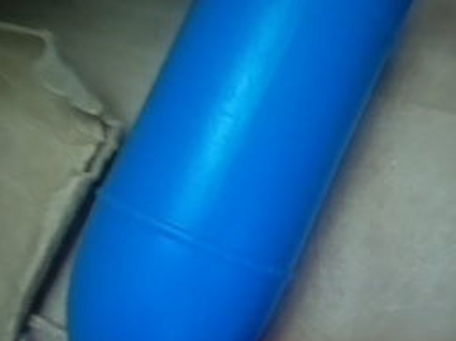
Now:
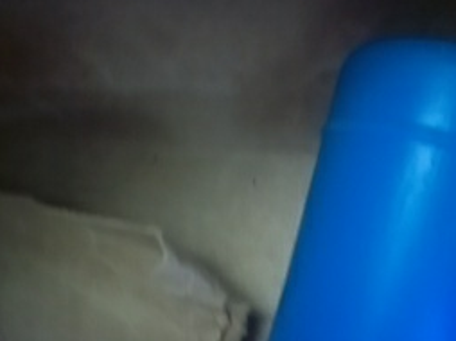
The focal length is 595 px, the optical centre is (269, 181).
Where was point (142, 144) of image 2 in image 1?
out of view
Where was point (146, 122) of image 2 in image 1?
out of view
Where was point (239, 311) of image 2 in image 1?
[114, 129]
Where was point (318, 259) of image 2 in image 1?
[183, 65]
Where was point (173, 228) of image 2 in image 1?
[74, 63]
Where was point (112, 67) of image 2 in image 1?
out of view
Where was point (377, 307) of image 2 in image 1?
[223, 103]
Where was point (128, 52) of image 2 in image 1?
out of view
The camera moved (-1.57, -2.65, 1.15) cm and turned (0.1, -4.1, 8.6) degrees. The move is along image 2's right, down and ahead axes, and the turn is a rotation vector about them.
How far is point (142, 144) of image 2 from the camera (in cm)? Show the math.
In image 1: out of view, so can't triangulate
Depth ≈ 11.2 cm
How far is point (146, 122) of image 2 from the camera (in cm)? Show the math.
In image 1: out of view, so can't triangulate
Depth ≈ 11.1 cm
